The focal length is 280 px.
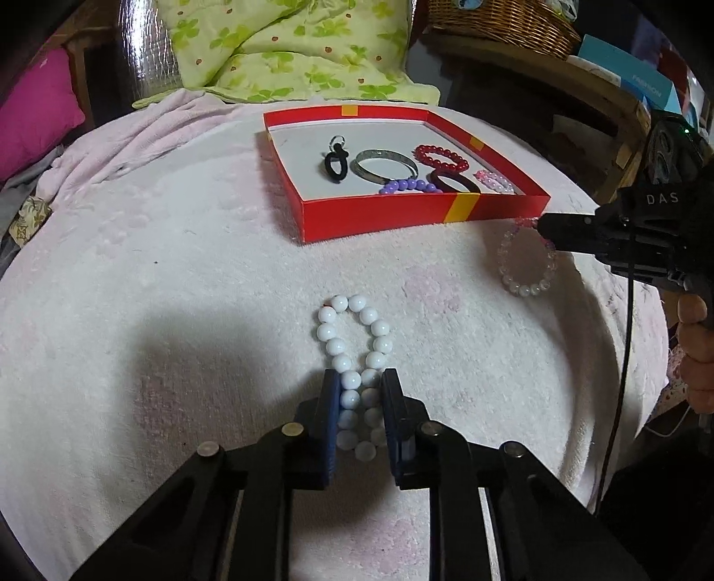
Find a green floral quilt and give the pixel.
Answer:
(290, 48)

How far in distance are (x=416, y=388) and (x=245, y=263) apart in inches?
5.12

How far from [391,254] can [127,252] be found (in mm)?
217

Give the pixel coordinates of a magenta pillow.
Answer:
[35,111]

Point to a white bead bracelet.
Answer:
(354, 344)

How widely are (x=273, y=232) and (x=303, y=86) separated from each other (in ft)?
1.931

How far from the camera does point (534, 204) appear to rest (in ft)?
0.738

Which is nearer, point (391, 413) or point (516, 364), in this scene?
point (391, 413)

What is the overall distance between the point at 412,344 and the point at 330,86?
72.6 centimetres

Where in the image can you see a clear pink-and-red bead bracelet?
[527,264]

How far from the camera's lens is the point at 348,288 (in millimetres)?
161

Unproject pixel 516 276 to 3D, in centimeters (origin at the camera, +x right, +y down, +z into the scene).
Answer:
(11.9, -2.2, 17.9)

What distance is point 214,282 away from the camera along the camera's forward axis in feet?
0.519

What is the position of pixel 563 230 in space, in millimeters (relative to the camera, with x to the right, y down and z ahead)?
(134, -49, 135)

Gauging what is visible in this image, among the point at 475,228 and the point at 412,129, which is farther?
the point at 412,129

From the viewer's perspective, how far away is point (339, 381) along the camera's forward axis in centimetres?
11.8

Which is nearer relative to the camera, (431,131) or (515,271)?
(515,271)

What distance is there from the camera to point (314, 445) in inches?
2.96

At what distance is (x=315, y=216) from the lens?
16.0 centimetres

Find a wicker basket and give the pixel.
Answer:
[499, 22]

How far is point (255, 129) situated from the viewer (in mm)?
337

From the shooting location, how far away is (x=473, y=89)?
2.493ft

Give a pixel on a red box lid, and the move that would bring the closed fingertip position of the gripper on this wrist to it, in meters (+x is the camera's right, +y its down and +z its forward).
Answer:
[379, 217], offset (0.016, -0.095, 0.048)
